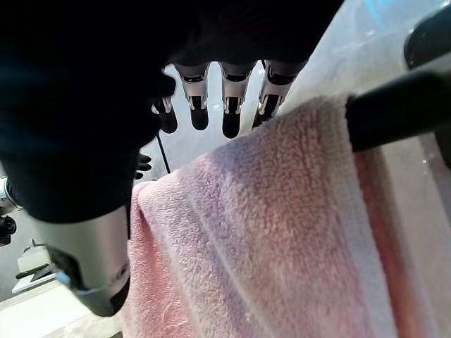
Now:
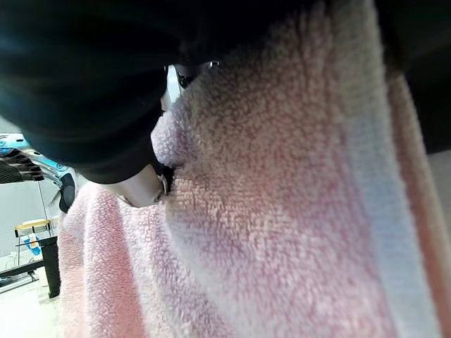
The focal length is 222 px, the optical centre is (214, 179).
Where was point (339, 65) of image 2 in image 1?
moved
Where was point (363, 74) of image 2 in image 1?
moved
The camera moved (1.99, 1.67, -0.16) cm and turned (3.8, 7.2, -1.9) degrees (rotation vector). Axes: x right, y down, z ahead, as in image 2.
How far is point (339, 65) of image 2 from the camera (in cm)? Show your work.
In image 1: it moved, so can't triangulate
Depth ~ 6.5 cm
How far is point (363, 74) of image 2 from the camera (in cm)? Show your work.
In image 1: it moved, so can't triangulate
Depth ~ 6.3 cm
